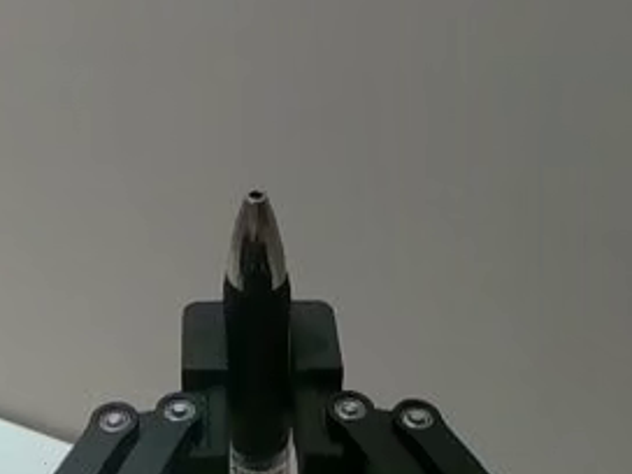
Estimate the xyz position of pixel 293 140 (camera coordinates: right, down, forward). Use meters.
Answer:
(-0.009, -0.037, 0.345)

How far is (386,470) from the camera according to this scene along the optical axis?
149 mm

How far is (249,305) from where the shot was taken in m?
0.16

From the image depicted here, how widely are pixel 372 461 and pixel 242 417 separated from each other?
0.084 feet

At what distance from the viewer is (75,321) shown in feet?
1.50

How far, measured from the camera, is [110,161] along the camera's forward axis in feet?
1.31

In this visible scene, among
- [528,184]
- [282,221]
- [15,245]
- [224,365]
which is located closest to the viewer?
[224,365]

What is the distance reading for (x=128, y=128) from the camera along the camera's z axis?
385mm

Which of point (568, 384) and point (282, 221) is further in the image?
point (282, 221)

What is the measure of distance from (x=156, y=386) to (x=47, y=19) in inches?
7.20

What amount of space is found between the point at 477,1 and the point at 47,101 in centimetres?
20.8

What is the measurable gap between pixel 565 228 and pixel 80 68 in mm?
210

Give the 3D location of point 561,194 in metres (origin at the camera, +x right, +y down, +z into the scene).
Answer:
(0.077, -0.014, 0.303)

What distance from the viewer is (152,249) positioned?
40.9 cm

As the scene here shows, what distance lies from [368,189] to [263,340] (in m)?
0.18

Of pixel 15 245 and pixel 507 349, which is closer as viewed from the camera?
pixel 507 349

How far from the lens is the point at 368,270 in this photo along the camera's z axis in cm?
35.4

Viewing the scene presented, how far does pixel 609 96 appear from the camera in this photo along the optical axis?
0.28 meters

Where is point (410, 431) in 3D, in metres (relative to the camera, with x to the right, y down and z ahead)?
(0.015, 0.031, 0.155)

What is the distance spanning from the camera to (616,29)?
0.27 meters

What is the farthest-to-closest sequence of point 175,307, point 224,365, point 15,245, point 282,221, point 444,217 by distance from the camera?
1. point 15,245
2. point 175,307
3. point 282,221
4. point 444,217
5. point 224,365

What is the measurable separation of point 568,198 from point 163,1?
0.17 metres

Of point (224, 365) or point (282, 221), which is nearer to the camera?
point (224, 365)
